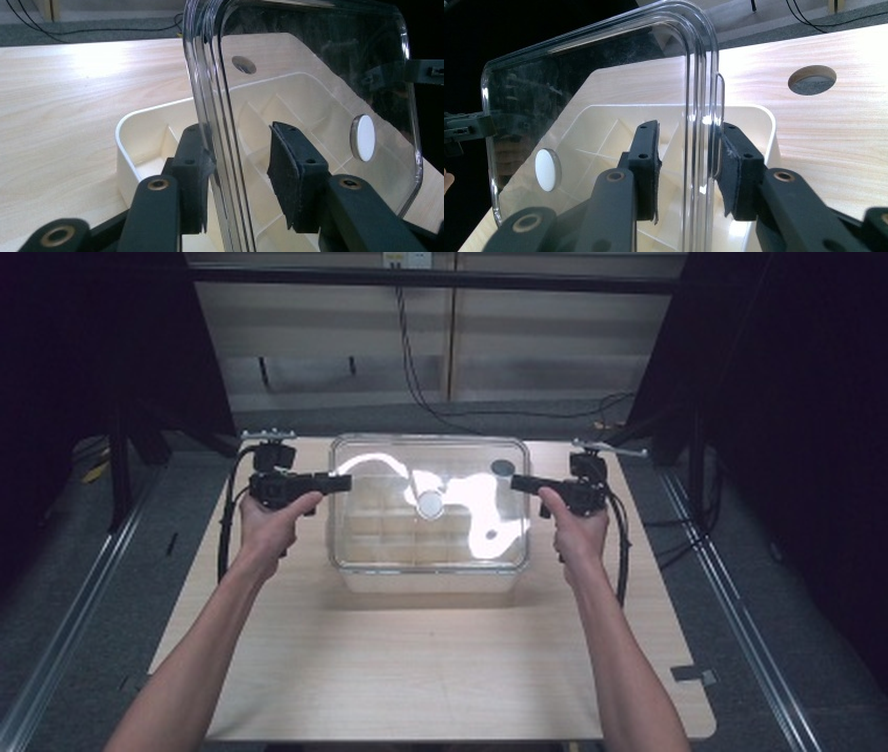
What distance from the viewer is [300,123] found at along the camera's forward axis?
0.19 m

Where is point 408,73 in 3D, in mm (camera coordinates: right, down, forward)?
(195, -56, 268)

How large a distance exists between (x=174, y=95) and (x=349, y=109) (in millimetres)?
218

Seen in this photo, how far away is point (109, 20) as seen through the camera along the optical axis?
4.655 ft

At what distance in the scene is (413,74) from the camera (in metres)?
0.27

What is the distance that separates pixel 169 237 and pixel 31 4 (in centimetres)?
161.1

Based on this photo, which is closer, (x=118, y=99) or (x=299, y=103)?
(x=299, y=103)

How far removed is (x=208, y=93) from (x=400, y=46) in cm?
27.6

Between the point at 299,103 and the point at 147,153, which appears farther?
the point at 147,153

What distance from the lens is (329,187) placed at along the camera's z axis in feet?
0.23

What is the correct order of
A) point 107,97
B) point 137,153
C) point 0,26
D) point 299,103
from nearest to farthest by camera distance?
point 299,103 < point 137,153 < point 107,97 < point 0,26

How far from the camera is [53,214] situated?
0.674 ft

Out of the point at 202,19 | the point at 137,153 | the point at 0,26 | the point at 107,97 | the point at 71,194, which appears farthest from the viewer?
the point at 0,26

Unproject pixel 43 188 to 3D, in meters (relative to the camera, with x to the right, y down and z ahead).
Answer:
(-0.155, 0.054, 0.215)

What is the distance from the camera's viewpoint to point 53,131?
0.25 metres

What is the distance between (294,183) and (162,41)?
0.39 metres

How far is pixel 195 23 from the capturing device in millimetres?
86

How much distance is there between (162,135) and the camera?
25.2cm

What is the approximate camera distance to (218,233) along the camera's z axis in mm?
235

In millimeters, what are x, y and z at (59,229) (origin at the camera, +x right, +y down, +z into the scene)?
(-37, 23, 56)

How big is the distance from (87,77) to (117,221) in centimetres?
29.2

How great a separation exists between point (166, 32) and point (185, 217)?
1664 mm

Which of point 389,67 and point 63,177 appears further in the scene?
point 389,67
